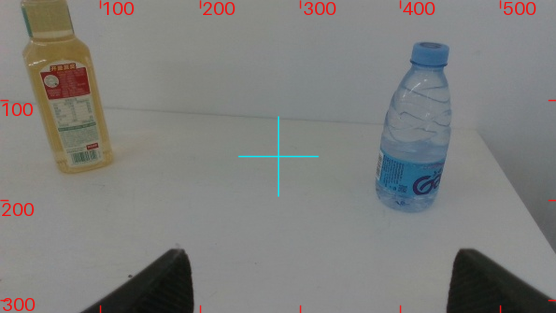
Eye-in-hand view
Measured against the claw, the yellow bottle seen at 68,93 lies left.
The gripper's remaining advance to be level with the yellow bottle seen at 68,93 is 0.332 metres.
